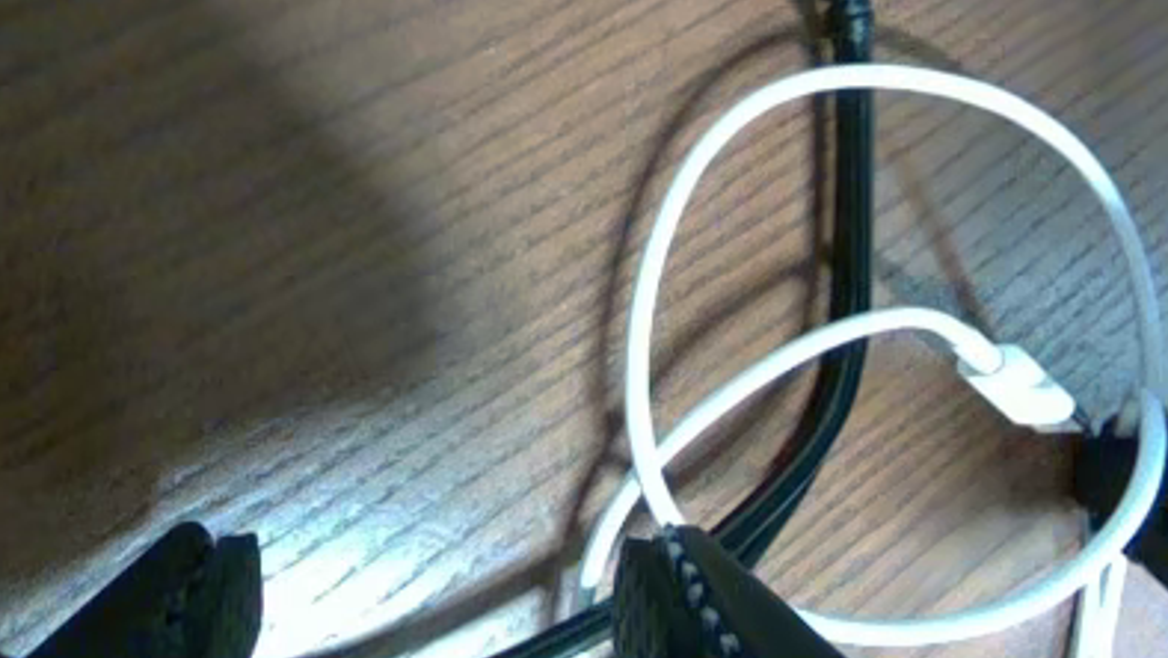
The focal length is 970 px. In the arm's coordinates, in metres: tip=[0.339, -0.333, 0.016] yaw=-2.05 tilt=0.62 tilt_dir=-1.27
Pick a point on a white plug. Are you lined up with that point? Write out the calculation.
White plug: at (1018, 386)
Spot straight below the gripper: (343, 513)
Gap right in the picture: about 0.120 m
Gap up in the picture: about 0.007 m
Picture right, in the arm's axes = (cos(yaw), sin(yaw)) = (cos(-2.05), sin(-2.05)) = (-0.461, -0.887)
Picture up, in the arm's axes = (-sin(yaw), cos(yaw)) = (0.887, -0.461)
Move = gap right * picture right + gap up * picture up = 0.120 * (-0.461, -0.887) + 0.007 * (0.887, -0.461) = (-0.049, -0.110) m
Target = tip + move = (0.339, -0.333) + (-0.049, -0.110) = (0.290, -0.443) m
Length of the move = sqrt((-0.049)^2 + (-0.110)^2) = 0.120 m
Lined up (within 0.02 m)? 0.120 >= 0.02, so no
